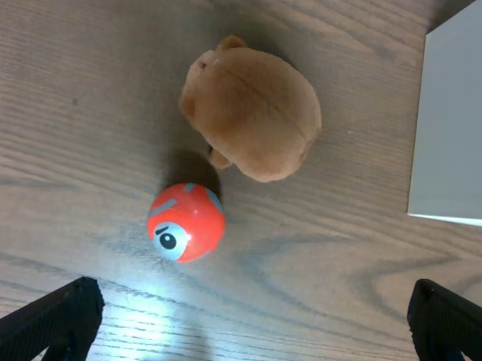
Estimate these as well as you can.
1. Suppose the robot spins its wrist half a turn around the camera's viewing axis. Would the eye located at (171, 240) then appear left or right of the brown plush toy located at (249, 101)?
right
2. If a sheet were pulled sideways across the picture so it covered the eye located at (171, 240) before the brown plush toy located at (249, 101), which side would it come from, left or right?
left
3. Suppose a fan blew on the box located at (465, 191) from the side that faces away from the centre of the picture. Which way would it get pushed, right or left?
left
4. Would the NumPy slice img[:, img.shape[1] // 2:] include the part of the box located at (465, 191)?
yes
